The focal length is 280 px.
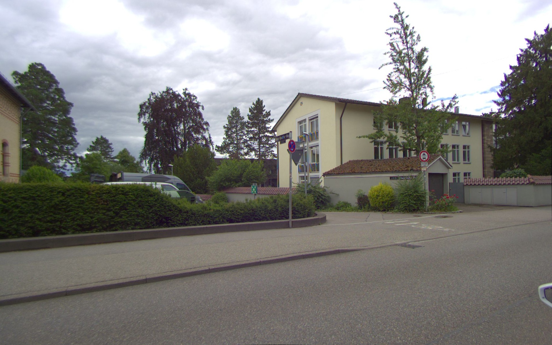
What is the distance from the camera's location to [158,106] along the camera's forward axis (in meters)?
47.6

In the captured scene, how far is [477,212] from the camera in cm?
1394

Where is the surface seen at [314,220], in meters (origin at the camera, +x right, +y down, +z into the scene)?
(1.31, 1.56, 10.10)

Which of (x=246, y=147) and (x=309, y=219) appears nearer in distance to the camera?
(x=309, y=219)

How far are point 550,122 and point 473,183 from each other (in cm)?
961

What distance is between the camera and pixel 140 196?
759 cm

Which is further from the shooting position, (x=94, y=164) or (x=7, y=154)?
(x=94, y=164)

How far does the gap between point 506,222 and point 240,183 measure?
69.5 feet

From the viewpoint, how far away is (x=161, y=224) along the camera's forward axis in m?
7.94

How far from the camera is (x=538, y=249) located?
6.48 m

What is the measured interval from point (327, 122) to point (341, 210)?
11.4 meters

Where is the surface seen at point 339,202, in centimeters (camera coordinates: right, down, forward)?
(392, 172, 1800)

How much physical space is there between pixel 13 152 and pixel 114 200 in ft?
63.1

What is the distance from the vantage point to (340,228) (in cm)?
914

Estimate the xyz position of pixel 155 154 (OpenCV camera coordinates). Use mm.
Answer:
(-22756, -3604, 52439)

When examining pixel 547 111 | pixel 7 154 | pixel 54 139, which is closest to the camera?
pixel 7 154

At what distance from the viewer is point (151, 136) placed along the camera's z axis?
158 feet

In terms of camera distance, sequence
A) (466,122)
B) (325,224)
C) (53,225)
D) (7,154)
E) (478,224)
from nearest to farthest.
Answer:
(53,225) < (325,224) < (478,224) < (7,154) < (466,122)

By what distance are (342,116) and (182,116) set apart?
3272 cm

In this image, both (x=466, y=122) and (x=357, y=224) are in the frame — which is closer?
(x=357, y=224)

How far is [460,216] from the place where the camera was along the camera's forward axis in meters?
12.3

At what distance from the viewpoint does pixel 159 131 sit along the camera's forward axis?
4607 cm

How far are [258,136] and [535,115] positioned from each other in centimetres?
4569
